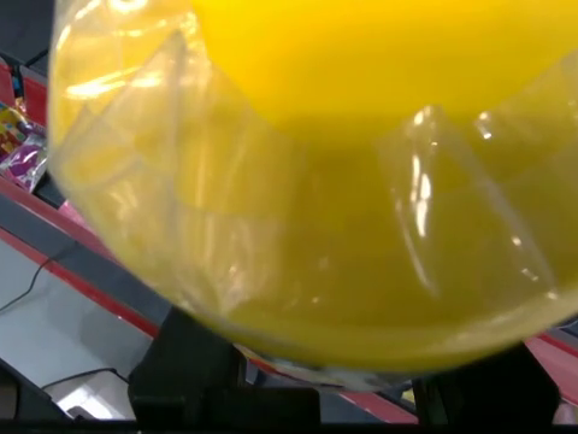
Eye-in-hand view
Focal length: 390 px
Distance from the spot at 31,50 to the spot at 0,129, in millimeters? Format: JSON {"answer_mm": 585}
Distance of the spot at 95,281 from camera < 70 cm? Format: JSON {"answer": false}
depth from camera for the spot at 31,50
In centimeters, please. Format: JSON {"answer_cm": 37}
